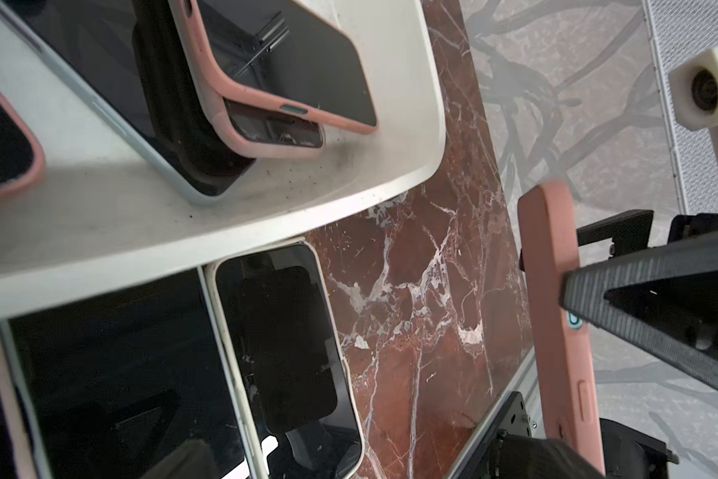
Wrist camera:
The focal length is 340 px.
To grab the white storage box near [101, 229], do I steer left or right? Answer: Left
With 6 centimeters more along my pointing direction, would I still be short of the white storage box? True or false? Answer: True
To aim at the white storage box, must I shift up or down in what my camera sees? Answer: Up
